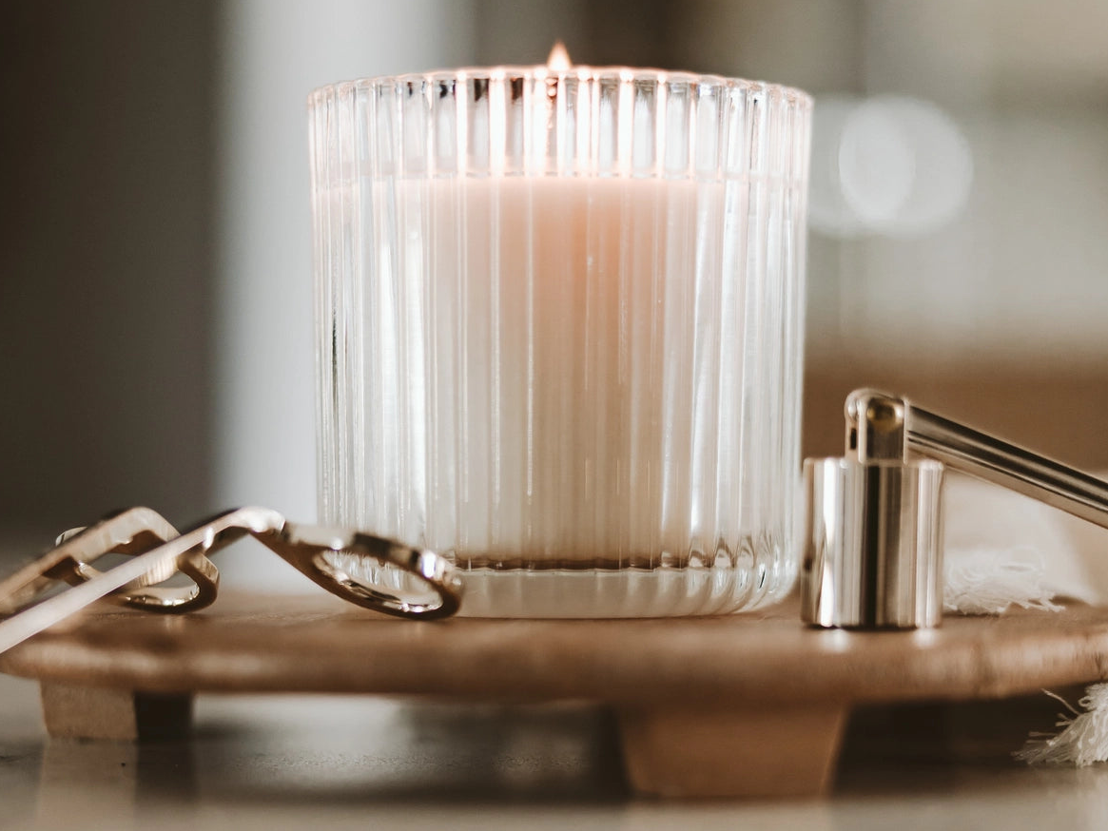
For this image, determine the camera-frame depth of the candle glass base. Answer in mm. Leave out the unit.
374
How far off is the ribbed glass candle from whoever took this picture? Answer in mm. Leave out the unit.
377
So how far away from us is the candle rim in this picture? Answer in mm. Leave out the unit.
379
